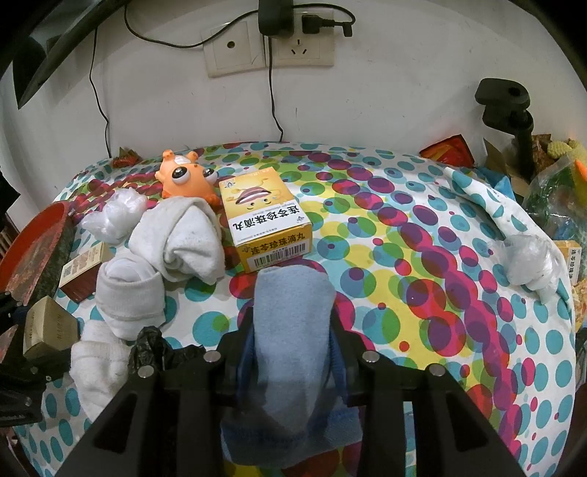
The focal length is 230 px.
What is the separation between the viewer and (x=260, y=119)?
0.915 ft

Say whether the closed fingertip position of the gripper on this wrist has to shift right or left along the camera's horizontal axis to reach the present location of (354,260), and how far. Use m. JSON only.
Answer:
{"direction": "right", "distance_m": 0.046}

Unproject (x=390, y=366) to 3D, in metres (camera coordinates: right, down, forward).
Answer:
(0.038, 0.042, 0.071)

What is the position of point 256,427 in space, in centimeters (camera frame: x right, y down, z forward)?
(-1.5, 7.6, 7.7)

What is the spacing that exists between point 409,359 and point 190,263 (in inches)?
5.47

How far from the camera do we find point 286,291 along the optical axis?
0.320 feet

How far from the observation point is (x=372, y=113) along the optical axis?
9.57 inches

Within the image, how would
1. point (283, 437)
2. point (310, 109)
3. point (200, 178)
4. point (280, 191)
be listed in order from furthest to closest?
point (310, 109) → point (200, 178) → point (280, 191) → point (283, 437)

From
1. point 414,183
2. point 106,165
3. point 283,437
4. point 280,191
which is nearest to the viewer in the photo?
point 283,437

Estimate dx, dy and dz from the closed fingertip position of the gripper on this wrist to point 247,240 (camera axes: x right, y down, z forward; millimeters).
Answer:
(-27, -44, 6)

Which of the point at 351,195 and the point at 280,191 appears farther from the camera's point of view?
the point at 351,195

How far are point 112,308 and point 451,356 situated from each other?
0.682 ft

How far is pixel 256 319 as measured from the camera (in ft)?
0.31

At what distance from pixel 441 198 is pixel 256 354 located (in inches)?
9.30

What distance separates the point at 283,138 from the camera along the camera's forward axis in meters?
0.30

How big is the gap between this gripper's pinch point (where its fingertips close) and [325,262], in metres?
0.05

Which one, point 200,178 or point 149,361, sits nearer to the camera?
point 149,361

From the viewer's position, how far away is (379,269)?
15.1 cm

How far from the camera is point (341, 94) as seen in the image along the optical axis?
23.3cm

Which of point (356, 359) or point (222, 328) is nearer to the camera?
point (356, 359)

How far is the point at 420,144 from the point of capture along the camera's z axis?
258 millimetres

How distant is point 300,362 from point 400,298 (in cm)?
8.7

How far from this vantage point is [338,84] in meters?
0.22

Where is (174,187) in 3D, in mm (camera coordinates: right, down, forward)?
(-104, -59, 178)

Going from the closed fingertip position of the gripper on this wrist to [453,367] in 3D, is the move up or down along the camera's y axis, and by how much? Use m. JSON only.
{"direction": "down", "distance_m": 0.033}

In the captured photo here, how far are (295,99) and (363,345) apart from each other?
29.3cm

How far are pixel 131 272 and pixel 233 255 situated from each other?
7.9 cm
